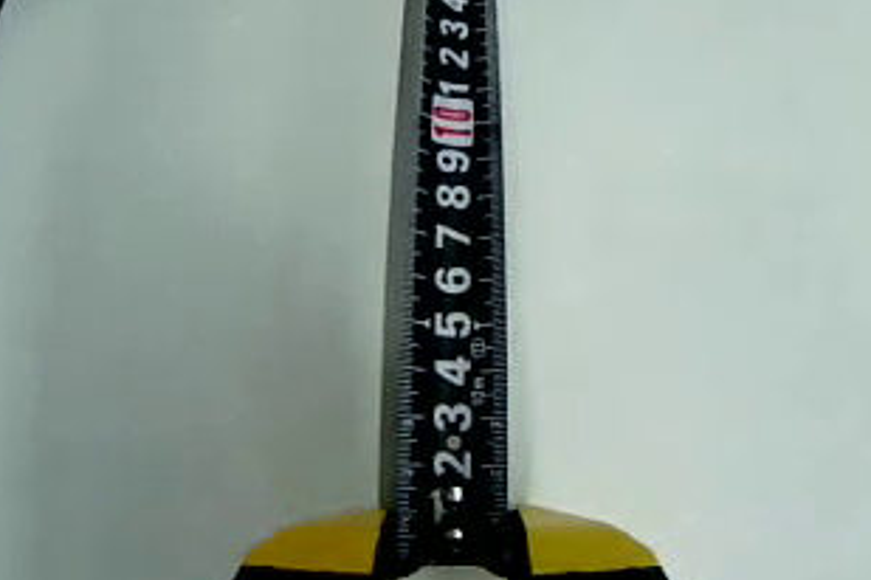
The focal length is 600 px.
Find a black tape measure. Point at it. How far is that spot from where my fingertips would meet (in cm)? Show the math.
Where the fingertips would meet: pixel (451, 505), depth: about 12.5 cm
Black tape measure: pixel (449, 496), depth: about 11.3 cm
Forward = object depth - fingertip depth = 11.3 - 12.5 = -1.2 cm
Right of the fingertips: about -0.1 cm
Down from the fingertips: about -0.8 cm
Distance = sqrt(forward^2 + right^2 + down^2) = sqrt((-1.2)^2 + (-0.1)^2 + (-0.8)^2) = 1.4 cm
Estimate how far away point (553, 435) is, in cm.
13.0
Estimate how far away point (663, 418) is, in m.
0.131
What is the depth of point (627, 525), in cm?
12.3
